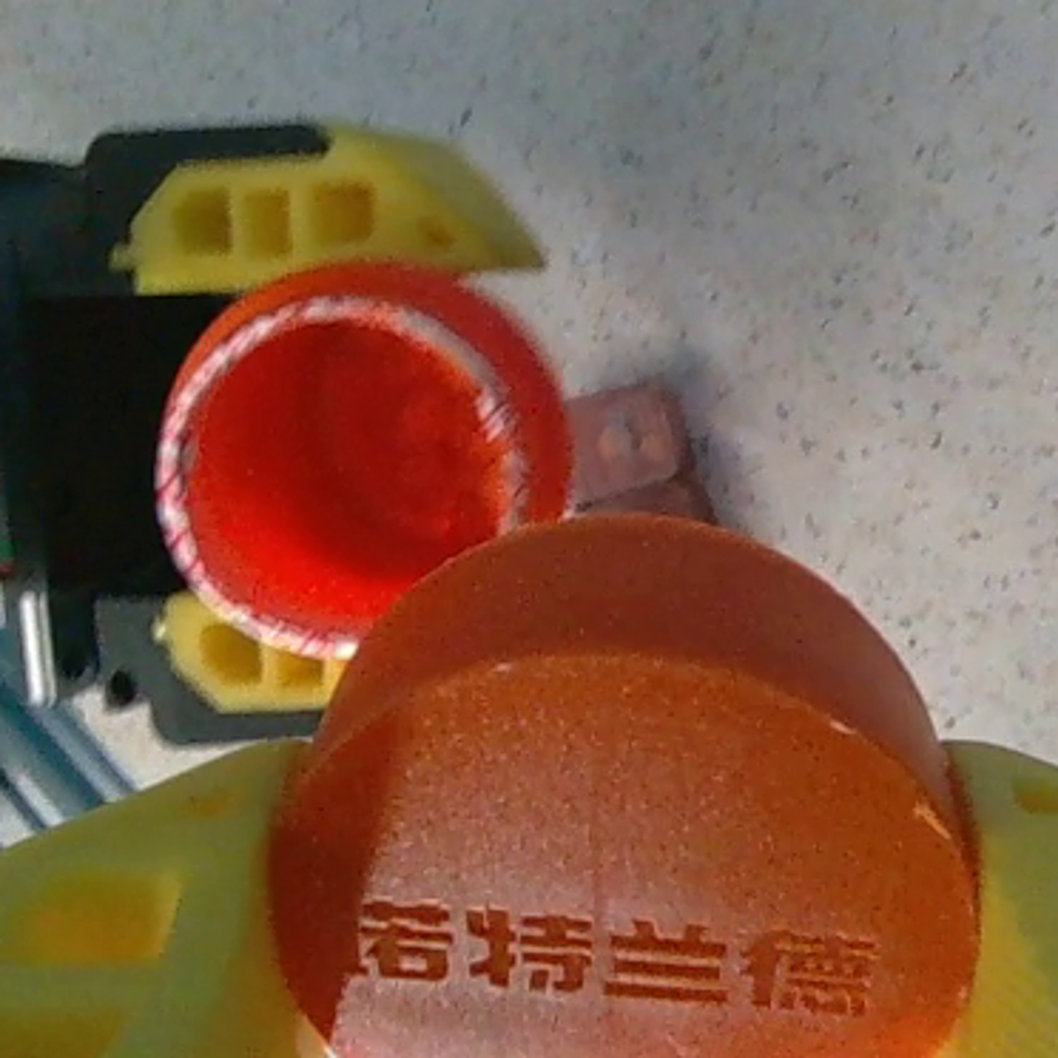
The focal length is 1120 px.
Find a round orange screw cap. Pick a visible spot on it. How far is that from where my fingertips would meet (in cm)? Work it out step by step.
Where the fingertips would meet: at (629, 811), depth ~ 9.3 cm
Round orange screw cap: at (618, 811), depth ~ 7.4 cm
Ahead = object depth - fingertip depth = 7.4 - 9.3 = -1.9 cm
Right of the fingertips ~ -0.1 cm
Down from the fingertips ~ -0.7 cm
Straight-line distance = sqrt(ahead**2 + right**2 + down**2) = sqrt((-1.9)**2 + (-0.1)**2 + (-0.7)**2) = 2.0 cm
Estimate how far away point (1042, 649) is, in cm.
29.8
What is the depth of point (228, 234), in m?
0.181
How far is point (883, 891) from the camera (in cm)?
7.5
